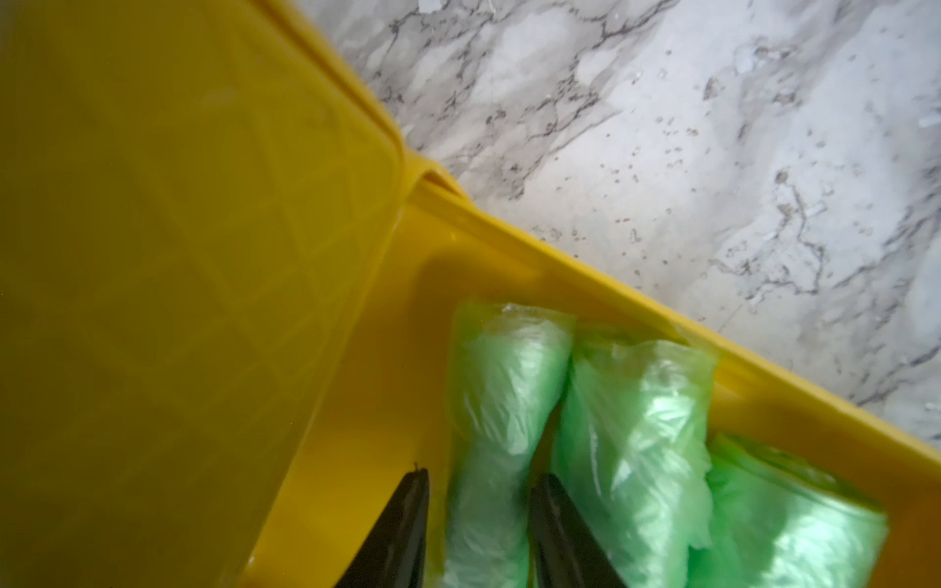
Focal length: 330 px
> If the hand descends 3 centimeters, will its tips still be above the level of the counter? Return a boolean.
True.
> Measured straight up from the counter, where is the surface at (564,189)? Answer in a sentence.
It's 0.0 centimeters up.
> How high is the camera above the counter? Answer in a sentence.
It's 13.2 centimeters up.
